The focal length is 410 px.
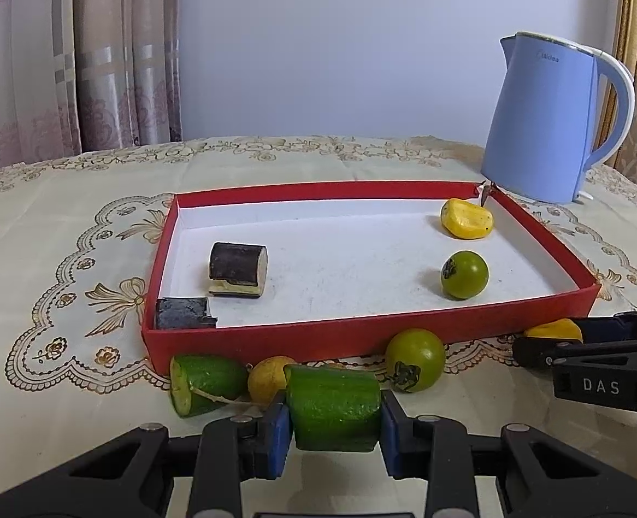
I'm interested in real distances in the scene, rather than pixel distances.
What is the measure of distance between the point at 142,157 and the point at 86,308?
0.359 metres

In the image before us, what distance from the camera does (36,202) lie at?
0.426 metres

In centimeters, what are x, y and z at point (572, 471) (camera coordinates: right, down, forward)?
(5.6, 4.5, 6.8)

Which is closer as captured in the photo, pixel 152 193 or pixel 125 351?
pixel 125 351

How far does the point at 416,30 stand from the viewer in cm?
107.4

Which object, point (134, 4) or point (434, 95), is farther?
point (434, 95)

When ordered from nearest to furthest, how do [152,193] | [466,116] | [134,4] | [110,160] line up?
[152,193] < [110,160] < [134,4] < [466,116]

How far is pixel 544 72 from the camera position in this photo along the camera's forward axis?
434mm

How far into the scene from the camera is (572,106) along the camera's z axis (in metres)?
0.441

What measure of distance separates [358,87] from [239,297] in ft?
3.539

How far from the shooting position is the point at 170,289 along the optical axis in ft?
0.923

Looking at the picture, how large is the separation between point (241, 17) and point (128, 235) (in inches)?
41.74

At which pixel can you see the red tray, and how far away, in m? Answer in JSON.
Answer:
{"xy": [365, 329], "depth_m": 0.221}

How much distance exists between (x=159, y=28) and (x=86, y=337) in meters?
1.088

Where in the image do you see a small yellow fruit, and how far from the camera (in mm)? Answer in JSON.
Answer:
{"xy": [270, 376], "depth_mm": 192}

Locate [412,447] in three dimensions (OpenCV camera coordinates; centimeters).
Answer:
(2.4, 4.7, 9.4)

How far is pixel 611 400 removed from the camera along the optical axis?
138 millimetres

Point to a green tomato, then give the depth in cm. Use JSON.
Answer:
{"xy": [416, 359], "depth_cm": 20.1}

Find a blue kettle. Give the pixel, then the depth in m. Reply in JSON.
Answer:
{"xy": [546, 119], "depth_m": 0.459}

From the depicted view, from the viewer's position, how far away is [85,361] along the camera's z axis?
21.8 centimetres

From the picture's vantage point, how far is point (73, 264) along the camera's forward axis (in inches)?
12.32
